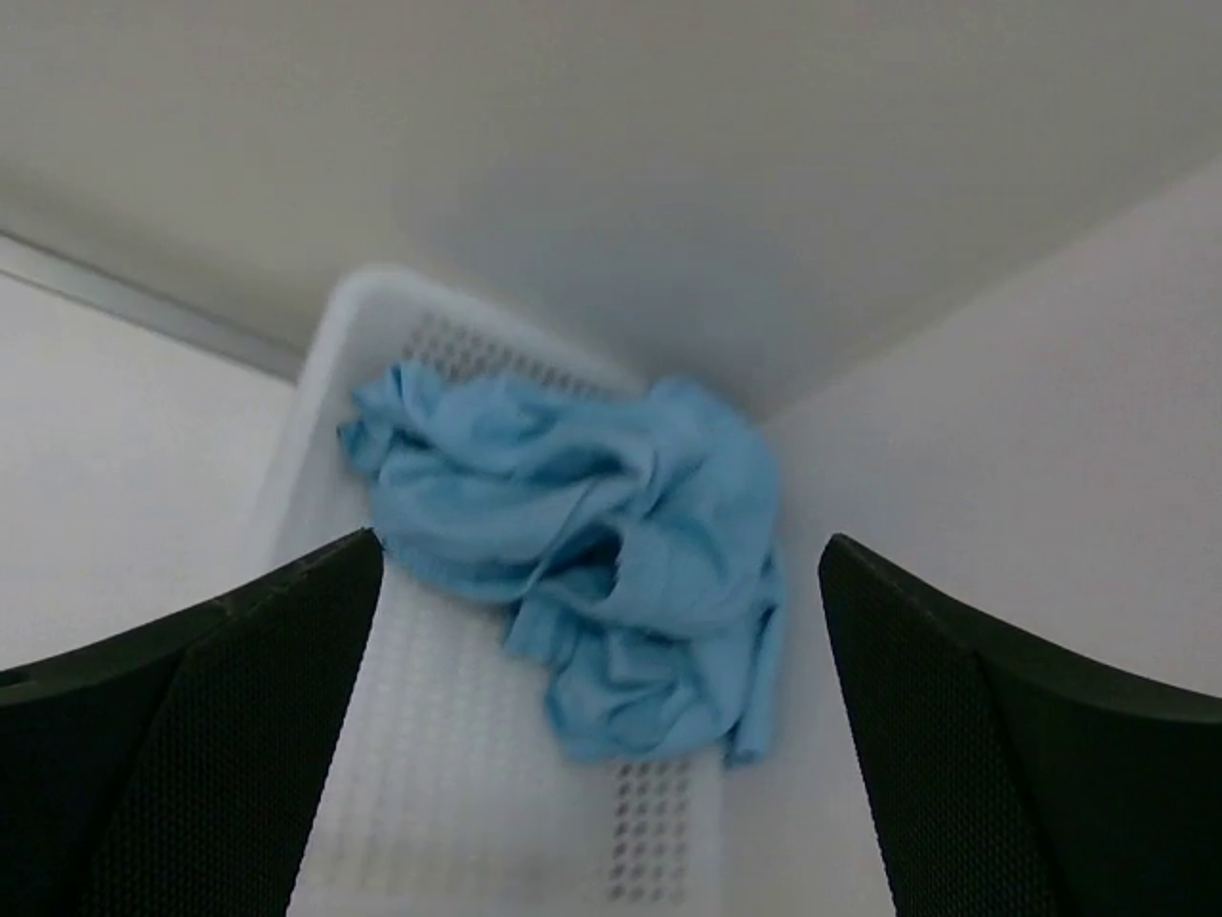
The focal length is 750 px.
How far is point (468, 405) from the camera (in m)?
0.429
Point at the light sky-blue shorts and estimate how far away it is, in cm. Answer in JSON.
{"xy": [592, 543], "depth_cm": 42.2}
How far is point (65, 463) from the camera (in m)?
0.376
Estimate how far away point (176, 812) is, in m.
0.083
